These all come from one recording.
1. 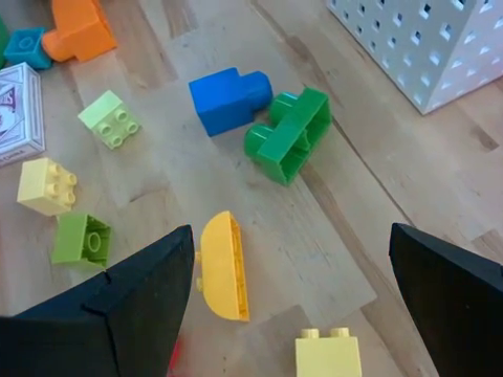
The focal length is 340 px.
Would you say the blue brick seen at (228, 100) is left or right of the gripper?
left
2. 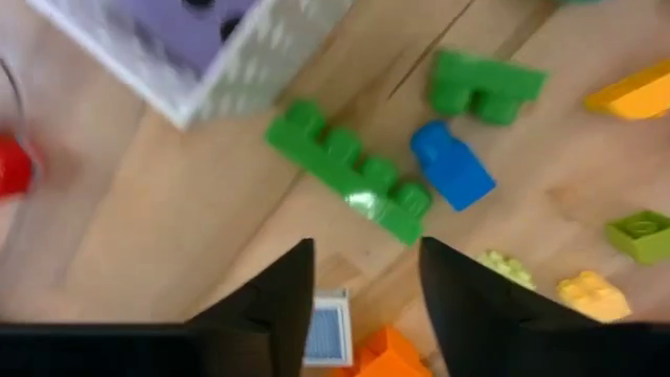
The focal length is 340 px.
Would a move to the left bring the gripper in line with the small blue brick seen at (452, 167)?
No
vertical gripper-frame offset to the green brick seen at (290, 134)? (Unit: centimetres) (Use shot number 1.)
0.9 up
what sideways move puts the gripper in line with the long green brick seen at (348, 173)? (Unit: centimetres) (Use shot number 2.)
0.4 to the left
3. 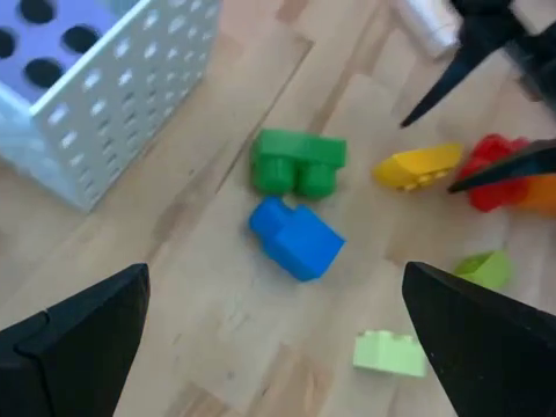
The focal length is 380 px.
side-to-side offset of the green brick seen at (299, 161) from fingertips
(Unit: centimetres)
2.6 to the right
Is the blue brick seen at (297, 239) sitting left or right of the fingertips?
right
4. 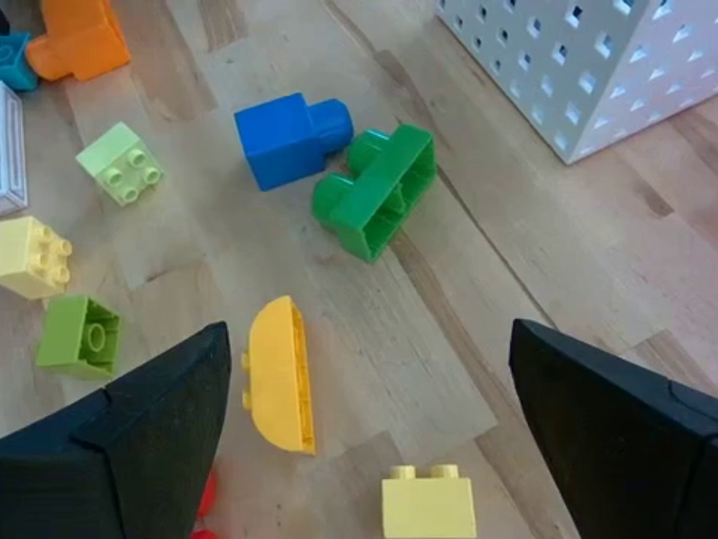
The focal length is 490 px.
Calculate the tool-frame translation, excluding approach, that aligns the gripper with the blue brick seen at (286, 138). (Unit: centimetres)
3.7 to the left and 3.0 up
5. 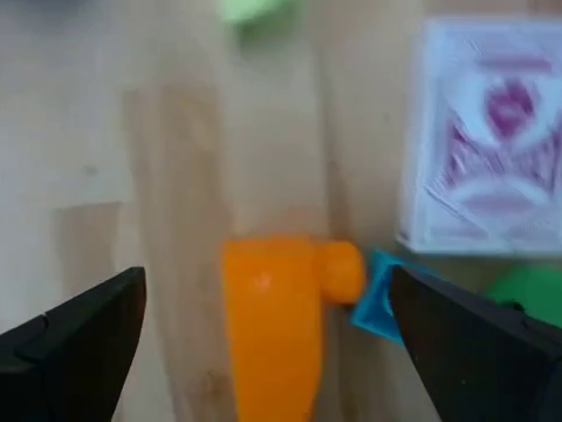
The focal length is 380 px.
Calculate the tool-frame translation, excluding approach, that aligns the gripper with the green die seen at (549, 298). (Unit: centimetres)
10.9 to the right and 2.3 down
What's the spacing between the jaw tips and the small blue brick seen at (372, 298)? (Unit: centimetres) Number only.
6.9
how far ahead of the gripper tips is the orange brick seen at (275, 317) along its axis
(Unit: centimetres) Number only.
3.0
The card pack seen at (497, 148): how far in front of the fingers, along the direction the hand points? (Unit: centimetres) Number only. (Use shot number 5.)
5.3
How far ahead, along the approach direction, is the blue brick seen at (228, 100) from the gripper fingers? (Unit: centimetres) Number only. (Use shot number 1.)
15.8
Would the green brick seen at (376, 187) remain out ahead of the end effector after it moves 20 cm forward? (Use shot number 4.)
No
